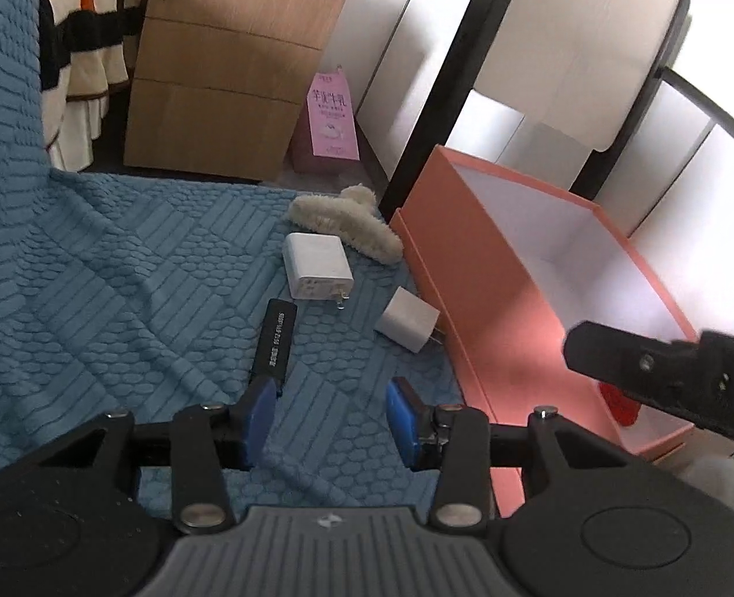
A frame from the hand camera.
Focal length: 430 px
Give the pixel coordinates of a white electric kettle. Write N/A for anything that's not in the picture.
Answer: N/A
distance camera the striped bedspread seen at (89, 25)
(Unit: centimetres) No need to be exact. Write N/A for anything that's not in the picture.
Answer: 47
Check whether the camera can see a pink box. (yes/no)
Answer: Yes
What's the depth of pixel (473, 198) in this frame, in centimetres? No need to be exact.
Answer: 37
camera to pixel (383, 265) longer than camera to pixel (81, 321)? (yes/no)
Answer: Yes
